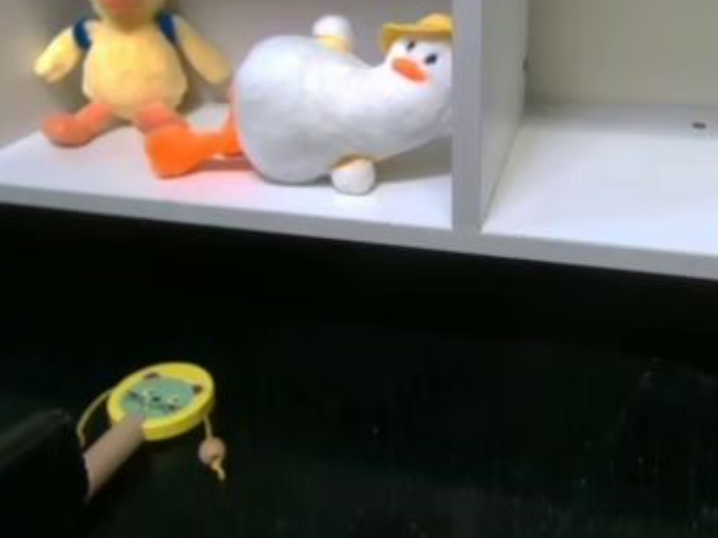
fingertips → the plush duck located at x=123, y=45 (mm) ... 412
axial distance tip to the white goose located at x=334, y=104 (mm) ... 251
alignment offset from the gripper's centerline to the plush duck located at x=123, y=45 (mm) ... 191 left, then 36 down
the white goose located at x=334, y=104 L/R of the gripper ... left
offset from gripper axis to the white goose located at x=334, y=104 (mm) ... 43 left, then 37 down
